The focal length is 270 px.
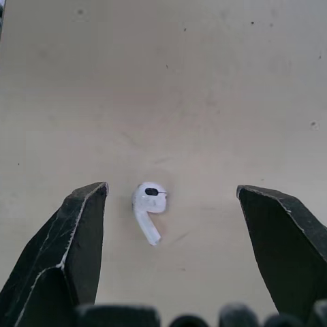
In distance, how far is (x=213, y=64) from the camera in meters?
0.139

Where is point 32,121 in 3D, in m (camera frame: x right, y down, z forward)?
(-0.066, -0.021, 0.131)

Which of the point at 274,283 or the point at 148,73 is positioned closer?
the point at 274,283

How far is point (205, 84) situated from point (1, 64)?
101mm

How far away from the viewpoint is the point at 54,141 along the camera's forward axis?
13.2cm

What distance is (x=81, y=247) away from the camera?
6.9cm

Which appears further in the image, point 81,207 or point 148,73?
point 148,73

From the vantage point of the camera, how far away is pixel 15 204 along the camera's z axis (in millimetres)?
131

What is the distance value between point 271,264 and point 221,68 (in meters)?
0.100

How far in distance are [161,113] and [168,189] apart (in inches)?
1.54

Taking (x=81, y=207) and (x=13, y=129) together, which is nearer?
(x=81, y=207)

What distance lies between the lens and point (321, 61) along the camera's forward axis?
14.1cm

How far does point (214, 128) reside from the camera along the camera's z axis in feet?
0.464

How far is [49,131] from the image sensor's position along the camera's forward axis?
0.132 m

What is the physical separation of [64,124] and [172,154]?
0.187 feet

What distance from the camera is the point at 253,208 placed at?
0.093 meters

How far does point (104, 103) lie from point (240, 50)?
0.076 metres

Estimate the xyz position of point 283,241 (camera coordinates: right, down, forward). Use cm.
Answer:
(3.3, 2.2, 7.4)

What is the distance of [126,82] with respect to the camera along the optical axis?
133mm

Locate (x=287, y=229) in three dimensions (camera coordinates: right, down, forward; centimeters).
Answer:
(3.4, 1.8, 7.2)
